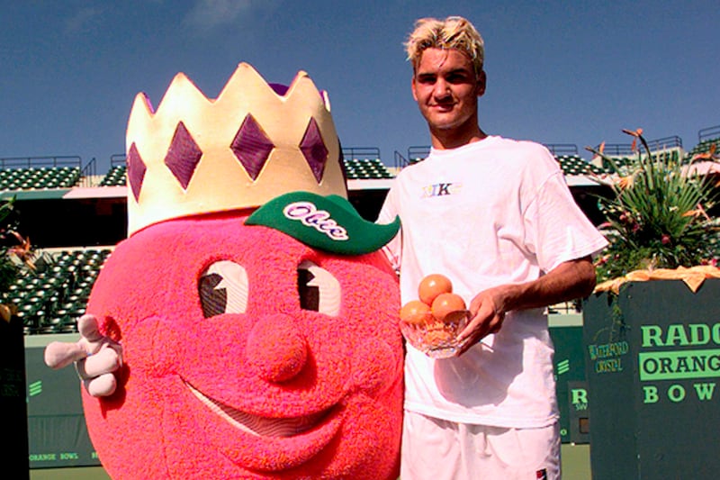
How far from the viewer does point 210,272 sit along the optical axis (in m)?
2.89

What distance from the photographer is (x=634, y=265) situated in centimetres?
499

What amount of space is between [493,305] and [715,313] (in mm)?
2931

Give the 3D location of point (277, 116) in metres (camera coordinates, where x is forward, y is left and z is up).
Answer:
(3.17, 0.32, 0.48)

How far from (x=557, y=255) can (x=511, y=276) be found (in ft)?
0.53

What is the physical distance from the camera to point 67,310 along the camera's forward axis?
14.1 meters

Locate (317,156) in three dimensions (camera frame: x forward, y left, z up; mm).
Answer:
(3260, 169, 331)

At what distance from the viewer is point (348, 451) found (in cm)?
280

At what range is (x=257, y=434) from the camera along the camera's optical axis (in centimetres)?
273

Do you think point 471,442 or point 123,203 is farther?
point 123,203

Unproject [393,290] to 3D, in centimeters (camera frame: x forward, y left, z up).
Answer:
(302, -12, -19)

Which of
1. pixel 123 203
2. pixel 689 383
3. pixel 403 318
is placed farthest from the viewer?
pixel 123 203

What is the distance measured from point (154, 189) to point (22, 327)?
104 inches

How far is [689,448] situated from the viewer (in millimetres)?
4680

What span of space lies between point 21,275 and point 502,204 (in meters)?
3.93

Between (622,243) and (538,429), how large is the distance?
9.42ft

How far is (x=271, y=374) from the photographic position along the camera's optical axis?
2.62 meters

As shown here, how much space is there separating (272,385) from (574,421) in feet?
29.8

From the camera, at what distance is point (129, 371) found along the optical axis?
110 inches

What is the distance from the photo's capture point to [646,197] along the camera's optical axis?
16.0ft

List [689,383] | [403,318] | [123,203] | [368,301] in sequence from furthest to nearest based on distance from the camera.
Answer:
[123,203] → [689,383] → [368,301] → [403,318]

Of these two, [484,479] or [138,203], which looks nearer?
[484,479]
